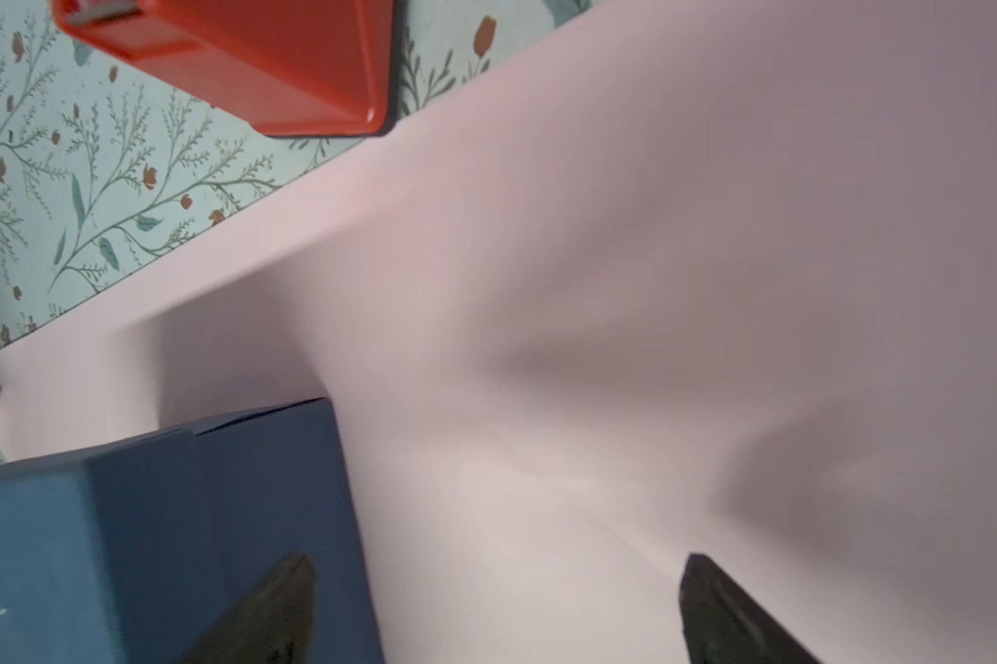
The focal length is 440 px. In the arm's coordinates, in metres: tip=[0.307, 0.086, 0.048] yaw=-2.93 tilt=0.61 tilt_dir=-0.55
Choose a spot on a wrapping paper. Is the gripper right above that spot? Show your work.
Wrapping paper: pixel (620, 291)
Spot straight below the gripper: (559, 507)
Gap right in the picture ≈ 0.017 m
Gap up in the picture ≈ 0.061 m
Picture right, in the arm's axes = (cos(yaw), sin(yaw)) = (cos(-2.93), sin(-2.93)) = (-0.978, -0.210)
Picture up, in the arm's axes = (-sin(yaw), cos(yaw)) = (0.210, -0.978)
Move = gap right · picture right + gap up · picture up = 0.017 · (-0.978, -0.210) + 0.061 · (0.210, -0.978) = (-0.004, -0.063) m
New position = tip + move = (0.307, 0.086) + (-0.004, -0.063) = (0.303, 0.023) m
Length of the move = √((-0.004)² + (-0.063)²) = 0.063 m
Lined up (within 0.02 m)? 0.063 ≥ 0.02, so no
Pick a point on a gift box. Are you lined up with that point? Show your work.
Gift box: pixel (82, 558)
Spot straight below the gripper: (559, 507)
Gap right in the picture ≈ -0.081 m
Gap up in the picture ≈ 0.004 m
Picture right, in the arm's axes = (cos(yaw), sin(yaw)) = (cos(-2.93), sin(-2.93)) = (-0.978, -0.210)
Picture up, in the arm's axes = (-sin(yaw), cos(yaw)) = (0.210, -0.978)
Move = gap right · picture right + gap up · picture up = -0.081 · (-0.978, -0.210) + 0.004 · (0.210, -0.978) = (0.080, 0.013) m
New position = tip + move = (0.307, 0.086) + (0.080, 0.013) = (0.387, 0.099) m
Length of the move = √(0.080² + 0.013²) = 0.081 m
Lined up (within 0.02 m)? 0.081 ≥ 0.02, so no
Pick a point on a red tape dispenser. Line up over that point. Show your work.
Red tape dispenser: pixel (251, 41)
Spot straight below the gripper: (559, 507)
Gap right in the picture ≈ -0.059 m
Gap up in the picture ≈ 0.114 m
Picture right, in the arm's axes = (cos(yaw), sin(yaw)) = (cos(-2.93), sin(-2.93)) = (-0.978, -0.210)
Picture up, in the arm's axes = (-sin(yaw), cos(yaw)) = (0.210, -0.978)
Move = gap right · picture right + gap up · picture up = -0.059 · (-0.978, -0.210) + 0.114 · (0.210, -0.978) = (0.082, -0.099) m
New position = tip + move = (0.307, 0.086) + (0.082, -0.099) = (0.389, -0.013) m
Length of the move = √(0.082² + (-0.099)²) = 0.129 m
Lined up already (within 0.02 m)? 0.129 ≥ 0.02, so no
